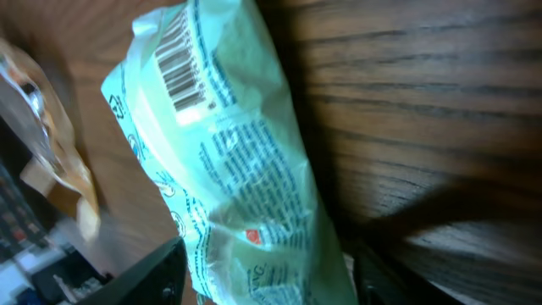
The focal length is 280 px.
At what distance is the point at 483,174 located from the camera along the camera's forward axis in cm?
6.5

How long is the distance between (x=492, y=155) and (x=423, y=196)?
2.0cm

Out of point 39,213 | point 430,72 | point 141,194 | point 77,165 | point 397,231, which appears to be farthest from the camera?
point 39,213

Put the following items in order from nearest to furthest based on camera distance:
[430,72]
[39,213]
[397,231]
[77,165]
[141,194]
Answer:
[430,72], [397,231], [141,194], [77,165], [39,213]

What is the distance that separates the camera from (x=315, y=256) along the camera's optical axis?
8.4cm

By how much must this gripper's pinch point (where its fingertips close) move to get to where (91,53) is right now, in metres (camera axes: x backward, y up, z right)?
(-0.078, 0.097, -0.112)

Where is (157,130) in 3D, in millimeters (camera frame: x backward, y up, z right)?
(-77, 6, -31)

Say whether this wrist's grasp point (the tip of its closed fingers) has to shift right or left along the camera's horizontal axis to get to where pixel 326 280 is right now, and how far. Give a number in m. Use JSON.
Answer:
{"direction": "right", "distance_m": 0.019}

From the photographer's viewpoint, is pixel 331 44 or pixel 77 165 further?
pixel 77 165

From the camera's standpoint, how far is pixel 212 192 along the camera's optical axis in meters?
0.08

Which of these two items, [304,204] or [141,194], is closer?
[304,204]

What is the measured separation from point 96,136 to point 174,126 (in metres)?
0.20

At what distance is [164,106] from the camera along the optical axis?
0.244 feet

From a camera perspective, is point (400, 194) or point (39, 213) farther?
point (39, 213)

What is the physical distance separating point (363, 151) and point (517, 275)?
48 millimetres

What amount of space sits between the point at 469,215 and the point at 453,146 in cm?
1.9

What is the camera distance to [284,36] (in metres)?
0.08

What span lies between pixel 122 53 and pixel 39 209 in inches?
20.04

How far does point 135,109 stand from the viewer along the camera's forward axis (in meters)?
0.08

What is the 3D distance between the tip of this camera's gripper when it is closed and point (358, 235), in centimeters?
3.2

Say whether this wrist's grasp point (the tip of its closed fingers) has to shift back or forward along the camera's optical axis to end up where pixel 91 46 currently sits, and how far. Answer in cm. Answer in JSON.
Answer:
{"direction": "forward", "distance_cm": 7.3}

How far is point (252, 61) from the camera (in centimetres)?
7.1

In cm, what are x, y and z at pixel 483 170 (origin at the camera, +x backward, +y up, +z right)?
(-6.4, -0.5, 5.1)

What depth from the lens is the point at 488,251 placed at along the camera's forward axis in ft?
0.23

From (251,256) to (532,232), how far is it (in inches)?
2.75

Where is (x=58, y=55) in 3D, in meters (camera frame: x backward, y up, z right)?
(-0.209, 0.074, -0.161)

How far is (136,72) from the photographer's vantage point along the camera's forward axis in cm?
7.8
